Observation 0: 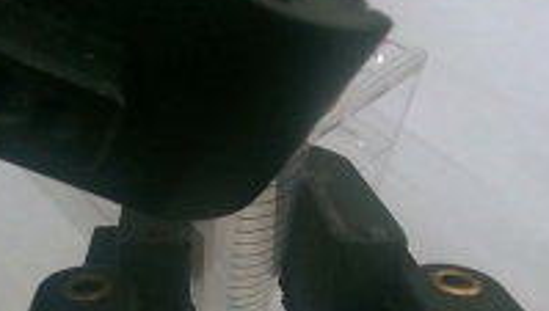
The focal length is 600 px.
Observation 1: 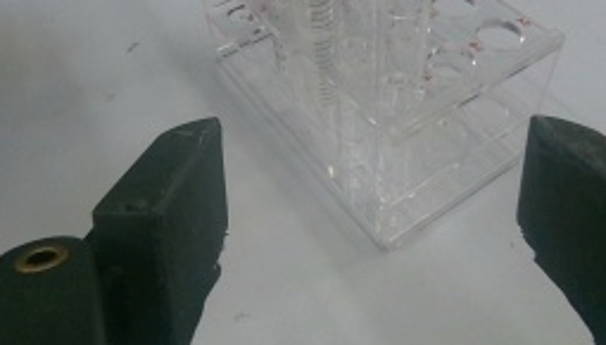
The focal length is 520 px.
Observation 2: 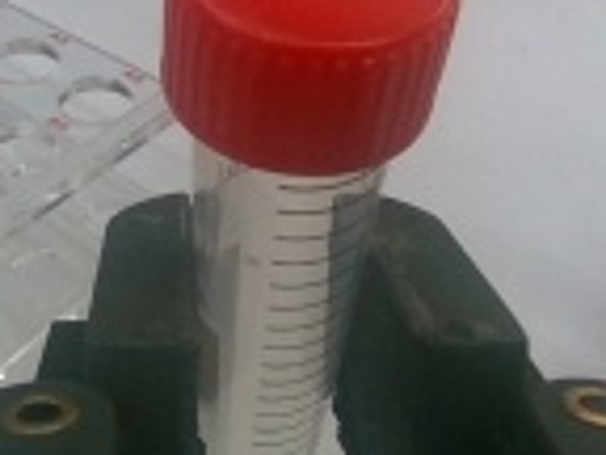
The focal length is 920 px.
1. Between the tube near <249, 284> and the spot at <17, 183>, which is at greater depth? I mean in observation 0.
The spot at <17, 183>.
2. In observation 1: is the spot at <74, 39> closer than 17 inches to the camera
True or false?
true
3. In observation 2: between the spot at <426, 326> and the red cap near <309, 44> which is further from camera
The spot at <426, 326> lies farther out.
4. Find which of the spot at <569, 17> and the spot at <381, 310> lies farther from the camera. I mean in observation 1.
The spot at <569, 17> is deeper.
